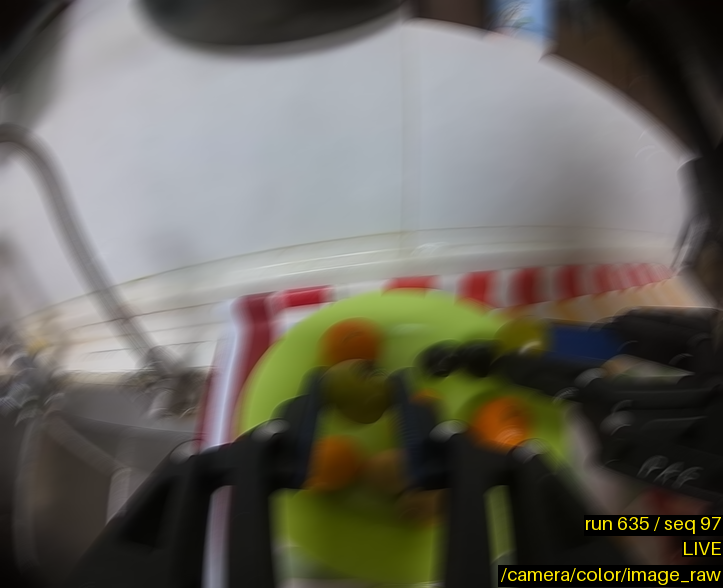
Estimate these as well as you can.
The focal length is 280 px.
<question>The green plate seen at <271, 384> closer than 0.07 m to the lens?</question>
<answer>nope</answer>
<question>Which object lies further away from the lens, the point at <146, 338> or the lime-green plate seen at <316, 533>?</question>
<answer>the point at <146, 338></answer>
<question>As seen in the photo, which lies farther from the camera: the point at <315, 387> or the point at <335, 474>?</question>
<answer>the point at <335, 474></answer>
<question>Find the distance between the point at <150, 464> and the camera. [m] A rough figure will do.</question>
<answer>0.16 m</answer>
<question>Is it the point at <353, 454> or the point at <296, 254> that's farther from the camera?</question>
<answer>the point at <296, 254></answer>
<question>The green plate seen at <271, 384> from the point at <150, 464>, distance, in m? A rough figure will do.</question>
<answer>0.14 m</answer>
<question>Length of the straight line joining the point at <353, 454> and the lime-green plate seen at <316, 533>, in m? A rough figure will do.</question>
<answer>0.05 m</answer>
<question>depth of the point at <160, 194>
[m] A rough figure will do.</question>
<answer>0.17 m</answer>
